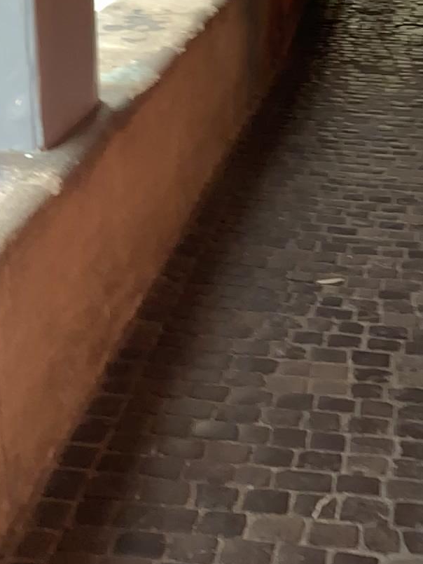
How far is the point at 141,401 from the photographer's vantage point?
112 inches

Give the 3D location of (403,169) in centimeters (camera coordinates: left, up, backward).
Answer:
(-79, 46, -461)

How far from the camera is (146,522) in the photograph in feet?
7.79

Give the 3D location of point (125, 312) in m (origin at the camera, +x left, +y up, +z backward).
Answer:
(0.24, -0.09, -3.14)

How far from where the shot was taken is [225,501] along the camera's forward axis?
244cm

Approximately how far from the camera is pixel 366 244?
3.85 m

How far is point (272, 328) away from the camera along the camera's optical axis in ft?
10.6

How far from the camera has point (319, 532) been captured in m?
2.33

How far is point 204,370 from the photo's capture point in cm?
299

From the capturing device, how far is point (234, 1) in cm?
473

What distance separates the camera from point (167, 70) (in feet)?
11.8

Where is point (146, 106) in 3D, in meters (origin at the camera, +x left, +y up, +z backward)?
(0.18, 0.50, -3.32)
